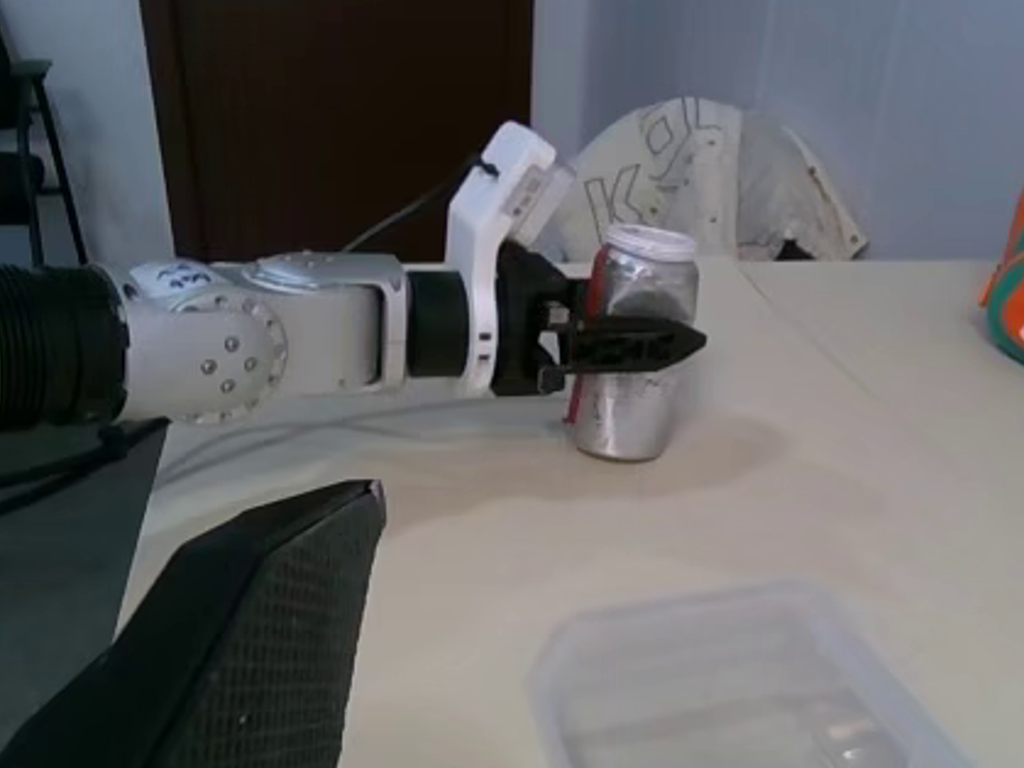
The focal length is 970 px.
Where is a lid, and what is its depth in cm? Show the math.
Location: (651, 243)
Edge pixels: (604, 233), (695, 253)
Span in the image = sqrt((695 - 604)^2 + (253 - 233)^2) = 93 px
Real span: about 4.4 cm
Distance from the camera = focal length * real span / span in the image = 970 * 4.4 / 93 = 45.9 cm
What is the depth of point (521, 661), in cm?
34.8
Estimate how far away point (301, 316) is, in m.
0.384
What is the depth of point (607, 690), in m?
0.339
